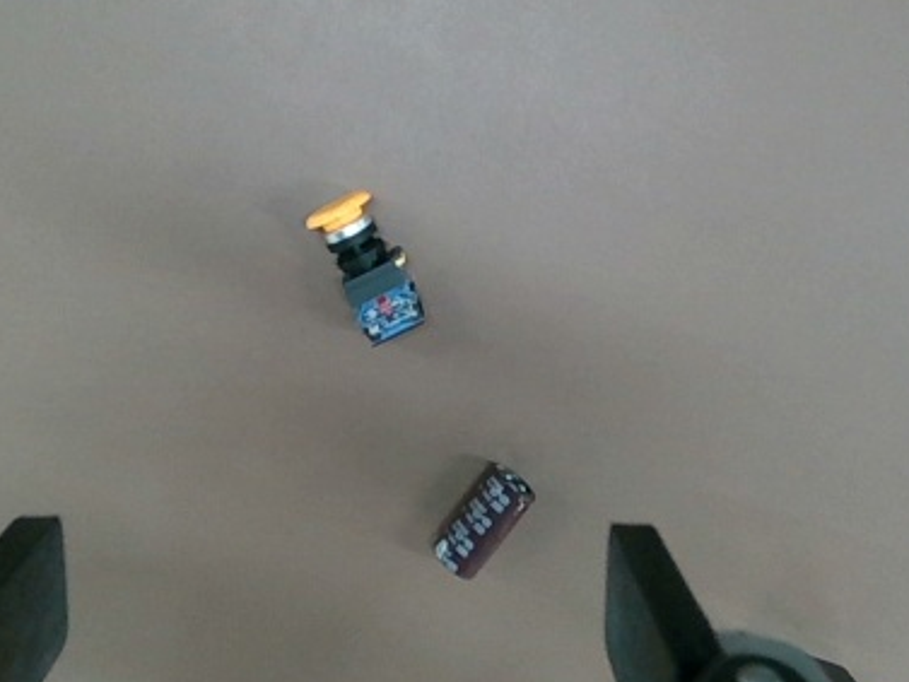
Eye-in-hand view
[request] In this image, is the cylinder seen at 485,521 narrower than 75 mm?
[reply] Yes.
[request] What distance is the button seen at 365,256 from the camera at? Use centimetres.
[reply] Somewhere near 50.9 cm.
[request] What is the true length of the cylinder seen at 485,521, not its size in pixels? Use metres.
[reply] Approximately 0.068 m.
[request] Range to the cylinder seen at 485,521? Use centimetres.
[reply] Approximately 52.4 cm.
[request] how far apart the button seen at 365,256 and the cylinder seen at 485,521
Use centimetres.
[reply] roughly 16.5 cm
